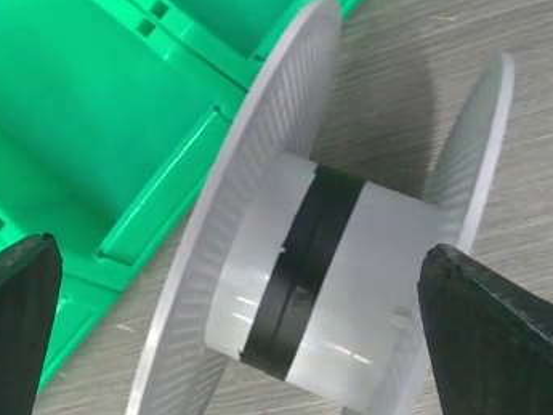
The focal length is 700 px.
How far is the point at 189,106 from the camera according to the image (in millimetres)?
368

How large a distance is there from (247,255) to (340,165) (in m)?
0.149

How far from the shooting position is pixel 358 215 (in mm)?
227

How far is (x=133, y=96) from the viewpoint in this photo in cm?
37.4

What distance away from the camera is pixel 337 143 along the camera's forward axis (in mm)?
360

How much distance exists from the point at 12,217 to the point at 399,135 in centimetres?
19.3

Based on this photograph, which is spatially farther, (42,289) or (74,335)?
(74,335)

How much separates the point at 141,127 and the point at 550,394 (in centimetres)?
31.3

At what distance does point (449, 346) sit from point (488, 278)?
1.8 cm

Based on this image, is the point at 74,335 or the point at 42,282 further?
the point at 74,335

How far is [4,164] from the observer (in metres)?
0.353

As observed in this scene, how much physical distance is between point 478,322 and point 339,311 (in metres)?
0.108

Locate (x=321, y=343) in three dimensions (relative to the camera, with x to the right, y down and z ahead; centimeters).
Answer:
(1.4, 4.3, 22.5)

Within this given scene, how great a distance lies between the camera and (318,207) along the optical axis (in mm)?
228

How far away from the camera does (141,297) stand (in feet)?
1.268

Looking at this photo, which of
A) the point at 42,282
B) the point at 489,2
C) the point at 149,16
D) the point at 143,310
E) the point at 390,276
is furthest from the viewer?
the point at 143,310

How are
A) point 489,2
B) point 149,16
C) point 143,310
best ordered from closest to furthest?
1. point 149,16
2. point 489,2
3. point 143,310

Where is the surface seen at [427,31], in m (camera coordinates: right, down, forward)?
(0.076, -0.089, 0.348)

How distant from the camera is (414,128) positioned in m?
0.354

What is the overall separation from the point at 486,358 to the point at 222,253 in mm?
114

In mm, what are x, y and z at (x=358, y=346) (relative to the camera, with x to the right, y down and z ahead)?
(26, 44, 222)

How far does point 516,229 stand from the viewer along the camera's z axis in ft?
1.148

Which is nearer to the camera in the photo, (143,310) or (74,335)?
(74,335)
